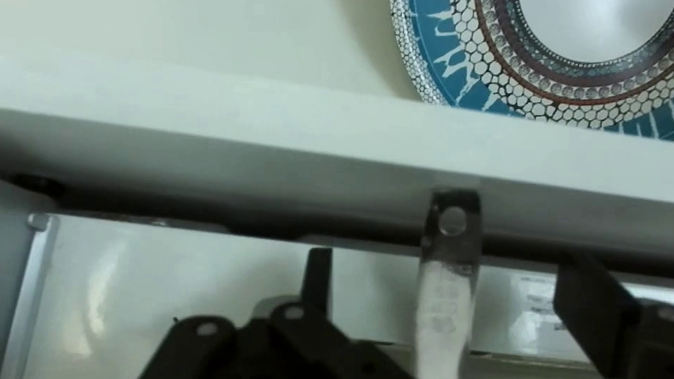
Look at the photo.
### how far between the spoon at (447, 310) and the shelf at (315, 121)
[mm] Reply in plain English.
The distance from the spoon at (447, 310) to the shelf at (315, 121) is 67 millimeters.

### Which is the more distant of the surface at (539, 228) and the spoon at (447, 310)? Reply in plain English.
Between the surface at (539, 228) and the spoon at (447, 310), the greater distance from the camera belongs to the surface at (539, 228).

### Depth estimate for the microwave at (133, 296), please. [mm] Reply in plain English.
From the viewpoint of this photo, the microwave at (133, 296) is 162 millimeters away.

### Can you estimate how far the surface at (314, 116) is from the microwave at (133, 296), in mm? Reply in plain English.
In the real scene, the microwave at (133, 296) and the surface at (314, 116) are separated by 82 millimeters, point to point.

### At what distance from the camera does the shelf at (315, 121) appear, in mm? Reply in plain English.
The camera sees the shelf at (315, 121) at a depth of 138 millimeters.

